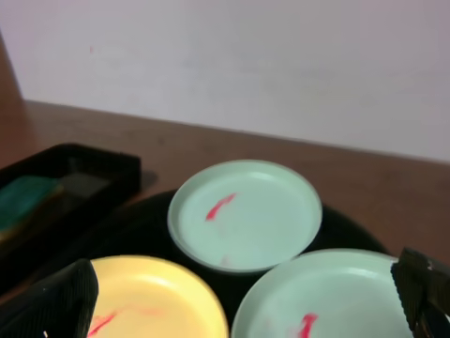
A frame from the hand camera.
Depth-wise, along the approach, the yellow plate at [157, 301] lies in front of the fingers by 5.2 inches.
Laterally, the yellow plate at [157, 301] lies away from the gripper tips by 2.9 inches left.
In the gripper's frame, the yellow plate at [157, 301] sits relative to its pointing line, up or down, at 6.3 inches down.
